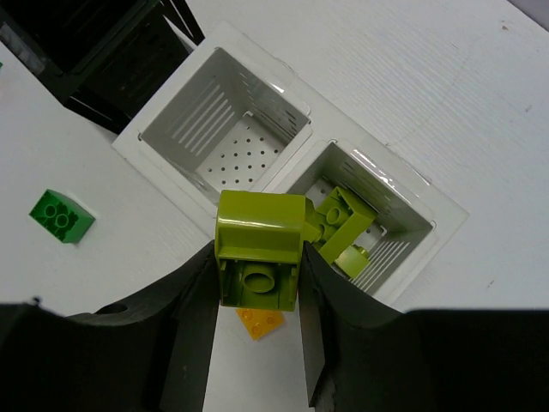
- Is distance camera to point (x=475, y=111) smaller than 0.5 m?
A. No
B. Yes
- B
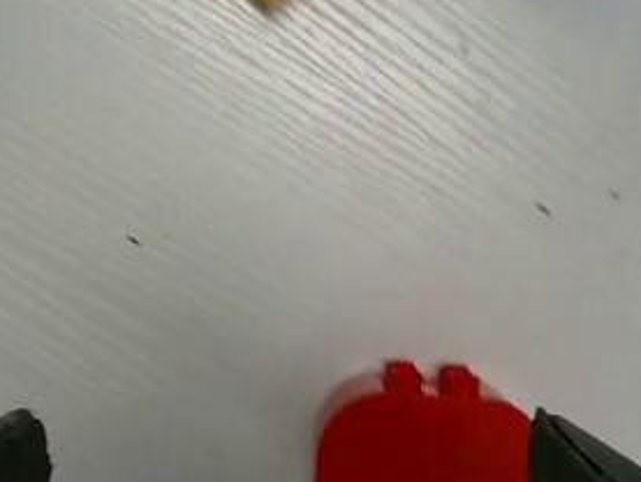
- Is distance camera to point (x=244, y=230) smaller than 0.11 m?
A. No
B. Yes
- A
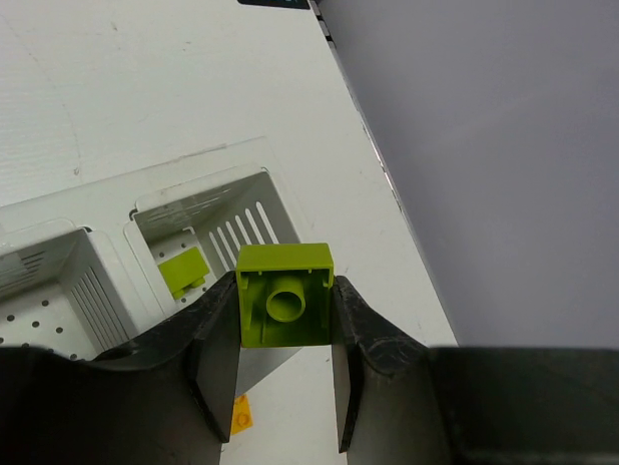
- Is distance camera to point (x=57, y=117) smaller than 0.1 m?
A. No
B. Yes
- A
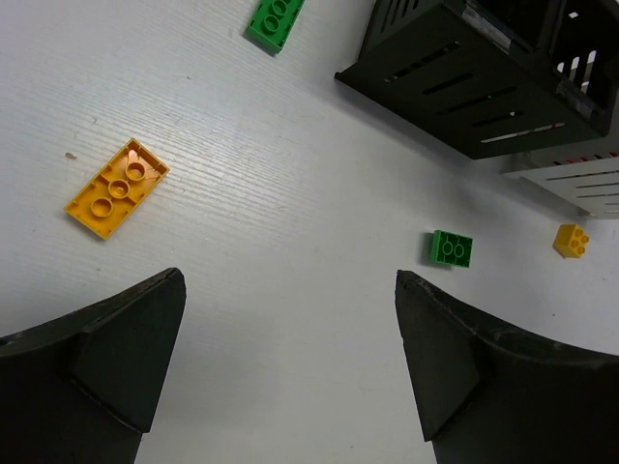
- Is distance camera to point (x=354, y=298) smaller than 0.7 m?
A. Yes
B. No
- A
